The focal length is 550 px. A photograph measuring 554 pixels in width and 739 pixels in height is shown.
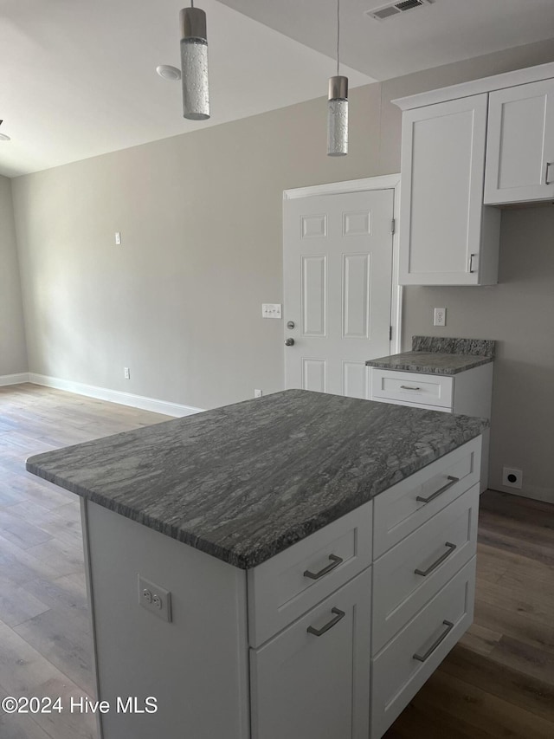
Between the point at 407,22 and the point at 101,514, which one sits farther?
the point at 407,22

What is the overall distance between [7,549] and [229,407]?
5.65 ft

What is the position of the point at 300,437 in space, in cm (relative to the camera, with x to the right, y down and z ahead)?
(7, 21, 173)

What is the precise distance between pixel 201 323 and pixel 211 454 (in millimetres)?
3746

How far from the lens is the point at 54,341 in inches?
286

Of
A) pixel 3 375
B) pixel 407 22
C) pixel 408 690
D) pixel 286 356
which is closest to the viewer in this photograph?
pixel 408 690

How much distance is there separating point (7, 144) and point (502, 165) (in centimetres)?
546

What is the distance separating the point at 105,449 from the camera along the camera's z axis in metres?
1.63

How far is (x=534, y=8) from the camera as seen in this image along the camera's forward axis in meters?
2.64

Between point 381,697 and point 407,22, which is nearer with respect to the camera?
point 381,697

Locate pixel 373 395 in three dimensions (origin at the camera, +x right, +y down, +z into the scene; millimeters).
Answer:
(597, 161, 3418)

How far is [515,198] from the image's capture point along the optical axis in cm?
295

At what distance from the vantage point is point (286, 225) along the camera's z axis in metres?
4.37

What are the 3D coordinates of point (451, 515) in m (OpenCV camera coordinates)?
(0.57, 0.47, 1.80)

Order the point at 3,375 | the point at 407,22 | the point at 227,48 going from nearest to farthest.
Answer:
the point at 407,22 < the point at 227,48 < the point at 3,375

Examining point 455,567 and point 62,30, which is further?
point 62,30

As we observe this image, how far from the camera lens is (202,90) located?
126 centimetres

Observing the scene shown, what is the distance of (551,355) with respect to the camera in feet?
10.7

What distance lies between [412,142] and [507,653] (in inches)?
106

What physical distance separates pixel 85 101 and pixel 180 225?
1281 millimetres

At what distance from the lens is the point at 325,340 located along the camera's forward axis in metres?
4.26

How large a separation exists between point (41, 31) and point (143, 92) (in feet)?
2.70

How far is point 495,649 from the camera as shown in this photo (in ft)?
6.90
